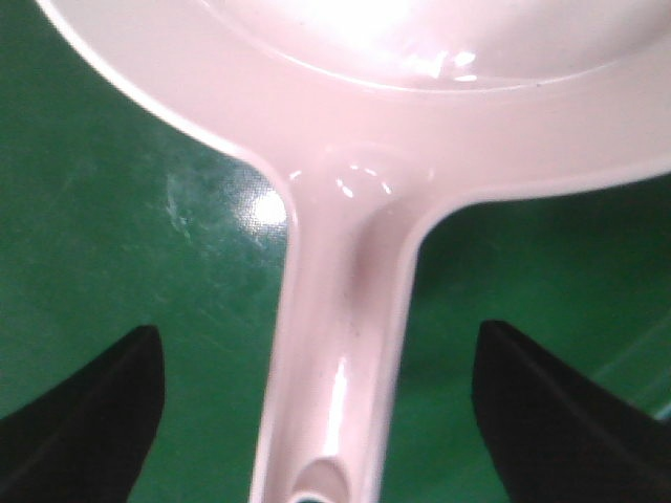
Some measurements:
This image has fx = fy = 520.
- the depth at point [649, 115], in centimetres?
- roughly 11.2 cm
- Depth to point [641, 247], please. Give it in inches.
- roughly 6.6 in
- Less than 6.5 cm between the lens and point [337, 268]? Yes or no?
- no
